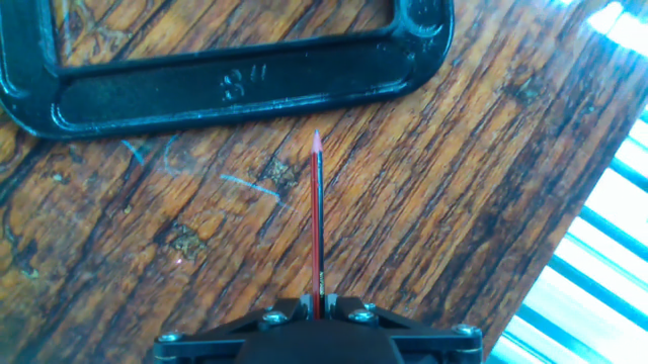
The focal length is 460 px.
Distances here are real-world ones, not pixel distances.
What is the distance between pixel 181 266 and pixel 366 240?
0.409 feet

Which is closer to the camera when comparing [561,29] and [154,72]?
[154,72]

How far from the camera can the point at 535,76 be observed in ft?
1.037

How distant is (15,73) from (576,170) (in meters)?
0.374

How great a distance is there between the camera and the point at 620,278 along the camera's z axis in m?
0.317

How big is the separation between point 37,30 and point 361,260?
255 mm

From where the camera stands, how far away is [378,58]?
11.79 inches

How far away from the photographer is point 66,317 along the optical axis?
0.303 meters

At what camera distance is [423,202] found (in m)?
0.312

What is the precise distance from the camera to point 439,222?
0.312 metres

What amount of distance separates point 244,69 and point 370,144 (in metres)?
0.097

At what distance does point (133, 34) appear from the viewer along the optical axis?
0.307 meters

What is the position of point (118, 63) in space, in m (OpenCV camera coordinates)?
(-0.132, -0.073, 0.291)

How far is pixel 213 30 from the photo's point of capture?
1.015 ft

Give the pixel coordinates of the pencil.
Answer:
[318,218]

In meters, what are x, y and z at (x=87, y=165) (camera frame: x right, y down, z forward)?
(-0.159, -0.008, 0.305)
